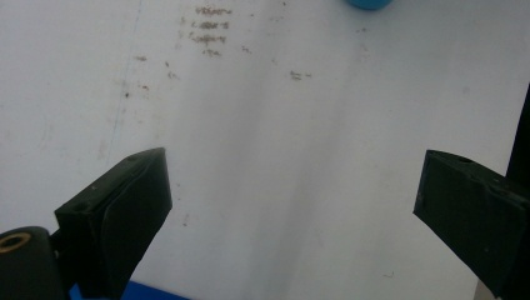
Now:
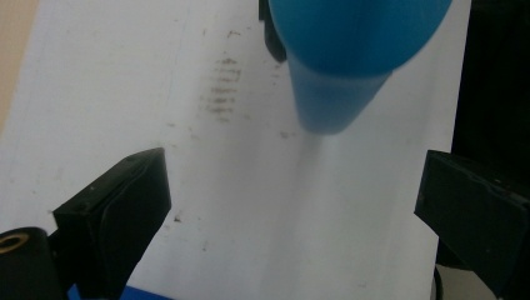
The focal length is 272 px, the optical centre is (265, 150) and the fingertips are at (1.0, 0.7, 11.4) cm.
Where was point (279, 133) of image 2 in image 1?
[289, 72]
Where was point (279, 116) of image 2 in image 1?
[290, 50]
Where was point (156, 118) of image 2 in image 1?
[121, 47]
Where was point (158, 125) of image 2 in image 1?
[123, 58]
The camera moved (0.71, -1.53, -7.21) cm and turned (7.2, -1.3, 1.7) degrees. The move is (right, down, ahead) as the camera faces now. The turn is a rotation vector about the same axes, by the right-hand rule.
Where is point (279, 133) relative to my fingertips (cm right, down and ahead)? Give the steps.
In image 1: (289, 72)
Lens distortion: small
Without the rotation = (289, 72) rotated by (-7.2, 1.3, -1.7) degrees = (293, 107)
Disparity in y = 107 - 133 = -26 px
Pixels from centre = 107 - 150 = -43 px
Depth = (focal length * move down - pixels from centre * move ahead) / disparity = (272 * (-1.53) - (-43) * (-7.21)) / (-26) = (-416.16 - 310.03) / (-26) = -726.19 / (-26) = 27.9 cm
Right of the camera = (x - centre x) * depth / focal length = (279 - 265) * 27.9 / 272 = 1.4 cm
Down from the camera = (y - centre y) * depth / focal length = (133 - 150) * 27.9 / 272 = -1.7 cm
From the fingertips = (right, down, depth) - fingertips = (1.4, -1.7, 27.9) - (1.0, 0.7, 11.4) = (0.4, -2.4, 16.5) cm
Between the fingers? no
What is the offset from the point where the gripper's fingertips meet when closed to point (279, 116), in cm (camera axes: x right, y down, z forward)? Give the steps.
In image 1: (290, 50)
Lens distortion: small
Without the rotation = (290, 50) rotated by (-7.2, 1.3, -1.7) degrees = (293, 86)
Disparity in y = 86 - 116 = -30 px
Pixels from centre = 86 - 150 = -64 px
Depth = (focal length * move down - pixels from centre * move ahead) / disparity = (272 * (-1.53) - (-64) * (-7.21)) / (-30) = (-416.16 - 461.44) / (-30) = -877.6 / (-30) = 29.3 cm
Right of the camera = (x - centre x) * depth / focal length = (279 - 265) * 29.3 / 272 = 1.5 cm
Down from the camera = (y - centre y) * depth / focal length = (116 - 150) * 29.3 / 272 = -3.7 cm
From the fingertips = (right, down, depth) - fingertips = (1.5, -3.7, 29.3) - (1.0, 0.7, 11.4) = (0.5, -4.4, 17.9) cm
Between the fingers? no
